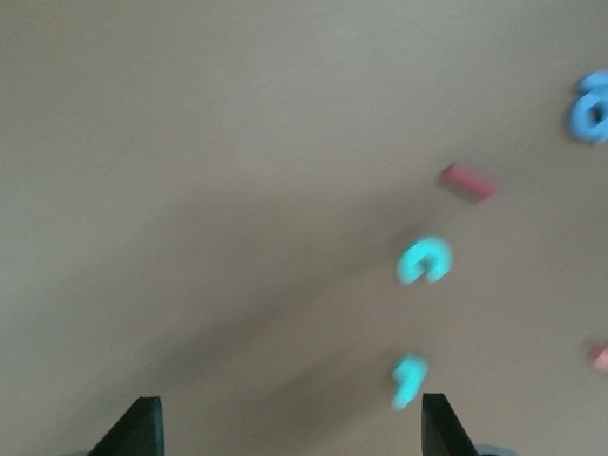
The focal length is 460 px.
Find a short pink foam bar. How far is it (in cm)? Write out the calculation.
Location: (456, 176)
Endpoints: (445, 169), (494, 194)
Span in the image = √((494 − 445)² + (194 − 169)²) = 55 px
True span ≈ 3.1 cm
Distance = focal length × true span / span in the image = 460 × 3.1 / 55 = 25.9 cm
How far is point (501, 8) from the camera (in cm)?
23.1
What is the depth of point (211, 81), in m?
0.23
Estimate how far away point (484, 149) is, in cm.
24.6
